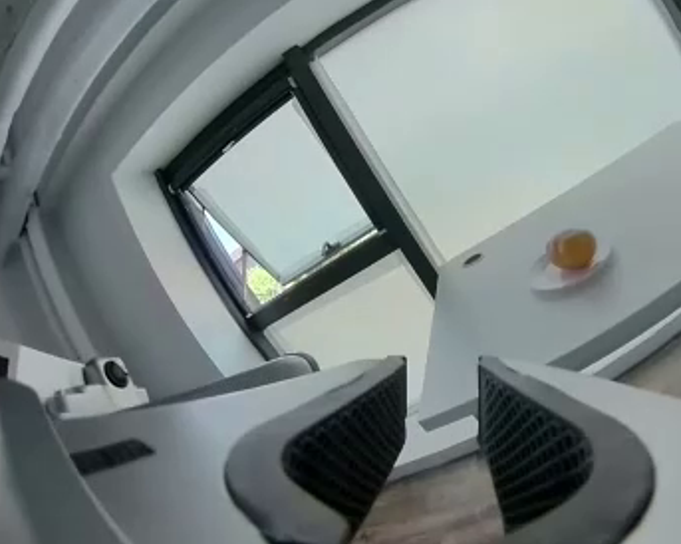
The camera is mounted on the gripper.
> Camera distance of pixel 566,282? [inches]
14.2 inches
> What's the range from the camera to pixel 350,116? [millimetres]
1120 millimetres
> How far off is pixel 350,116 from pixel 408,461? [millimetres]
1463 millimetres
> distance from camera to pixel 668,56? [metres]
0.554 metres
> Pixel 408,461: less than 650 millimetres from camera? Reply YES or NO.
NO
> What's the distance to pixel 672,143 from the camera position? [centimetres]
39.1 centimetres
